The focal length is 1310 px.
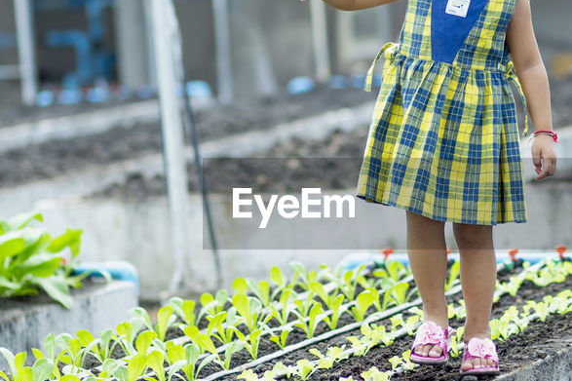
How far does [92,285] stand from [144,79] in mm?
9416

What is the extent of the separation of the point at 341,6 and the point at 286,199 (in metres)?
2.75

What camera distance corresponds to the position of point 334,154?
6964 mm

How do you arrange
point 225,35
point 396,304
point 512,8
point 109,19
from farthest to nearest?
point 109,19
point 225,35
point 396,304
point 512,8

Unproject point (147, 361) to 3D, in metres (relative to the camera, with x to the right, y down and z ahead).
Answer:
(-0.32, 0.40, 3.10)

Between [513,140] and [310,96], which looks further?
[310,96]

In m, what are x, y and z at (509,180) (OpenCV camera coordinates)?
(0.51, -0.02, 2.96)

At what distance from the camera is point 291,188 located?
597cm

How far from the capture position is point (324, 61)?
40.7ft

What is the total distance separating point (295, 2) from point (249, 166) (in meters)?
5.96

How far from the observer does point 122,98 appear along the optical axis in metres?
11.5

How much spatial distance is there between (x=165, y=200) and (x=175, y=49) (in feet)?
2.55

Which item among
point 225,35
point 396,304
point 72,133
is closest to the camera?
point 396,304

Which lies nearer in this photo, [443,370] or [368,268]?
[443,370]

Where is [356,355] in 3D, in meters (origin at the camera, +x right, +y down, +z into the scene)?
(0.18, 0.42, 3.30)

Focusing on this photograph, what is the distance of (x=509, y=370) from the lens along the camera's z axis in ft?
9.84

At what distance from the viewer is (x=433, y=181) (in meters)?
2.94

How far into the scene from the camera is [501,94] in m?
2.99

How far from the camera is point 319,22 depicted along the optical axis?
1234 cm

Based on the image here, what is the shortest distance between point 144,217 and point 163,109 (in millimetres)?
735

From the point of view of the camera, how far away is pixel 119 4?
14.0 metres

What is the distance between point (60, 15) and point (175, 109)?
10.2m

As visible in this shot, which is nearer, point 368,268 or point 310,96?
point 368,268
